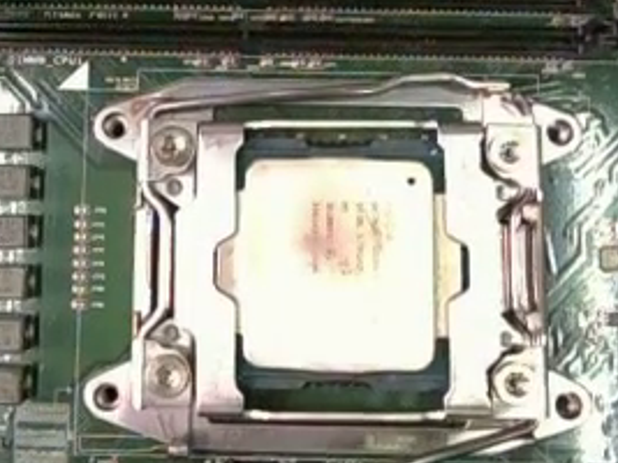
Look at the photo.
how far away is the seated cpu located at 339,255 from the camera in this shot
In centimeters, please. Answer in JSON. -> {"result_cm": 18.7}
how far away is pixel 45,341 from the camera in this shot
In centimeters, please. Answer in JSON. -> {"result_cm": 19.0}
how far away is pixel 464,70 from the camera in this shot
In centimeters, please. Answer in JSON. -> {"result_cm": 19.8}
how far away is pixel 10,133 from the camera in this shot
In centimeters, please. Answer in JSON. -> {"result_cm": 18.3}
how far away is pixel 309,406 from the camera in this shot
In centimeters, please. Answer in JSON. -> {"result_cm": 19.3}
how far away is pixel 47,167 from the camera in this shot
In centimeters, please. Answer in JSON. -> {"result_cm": 19.0}
